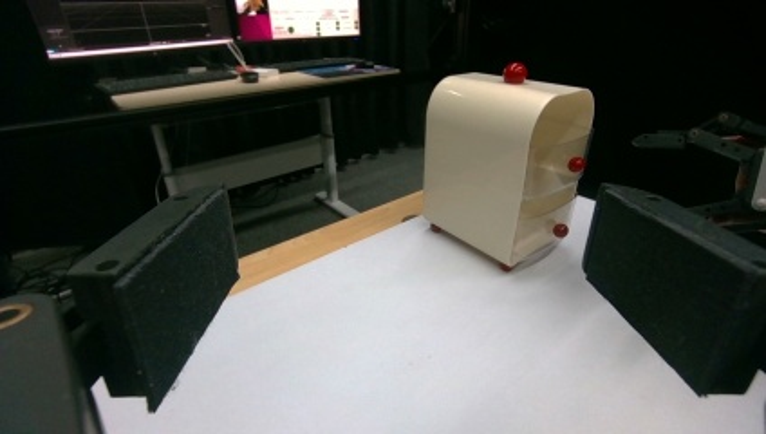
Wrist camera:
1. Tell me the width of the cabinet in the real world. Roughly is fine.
188 millimeters
